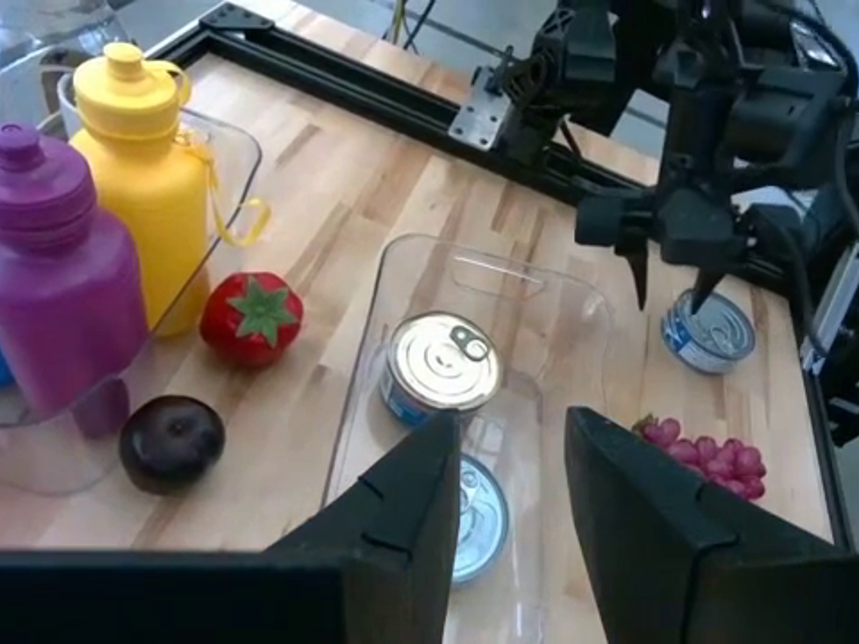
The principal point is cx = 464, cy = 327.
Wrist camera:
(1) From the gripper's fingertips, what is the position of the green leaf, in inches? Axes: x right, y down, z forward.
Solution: (-5.8, -1.3, 10.8)
